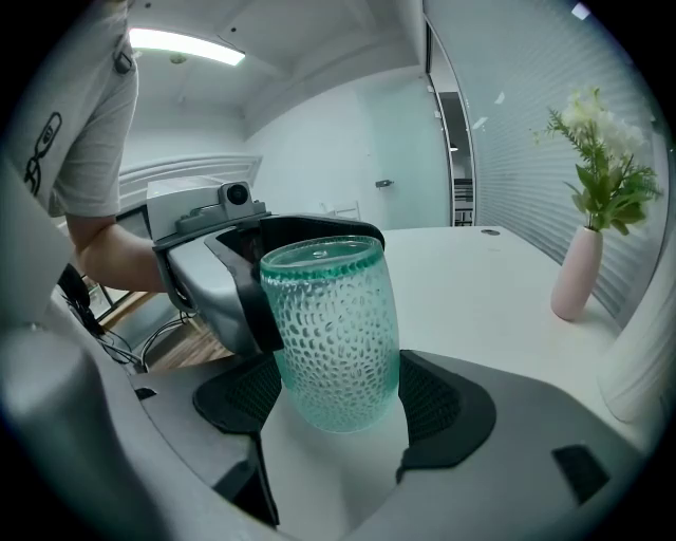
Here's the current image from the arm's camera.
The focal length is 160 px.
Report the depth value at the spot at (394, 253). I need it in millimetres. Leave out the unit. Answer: 413
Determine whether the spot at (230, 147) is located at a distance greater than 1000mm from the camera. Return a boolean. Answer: true
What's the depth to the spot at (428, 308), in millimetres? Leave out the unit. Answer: 215
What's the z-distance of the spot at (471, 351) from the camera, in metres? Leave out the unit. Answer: 0.137
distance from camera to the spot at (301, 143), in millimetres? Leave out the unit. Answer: 1880
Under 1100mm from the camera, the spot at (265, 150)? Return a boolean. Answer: false
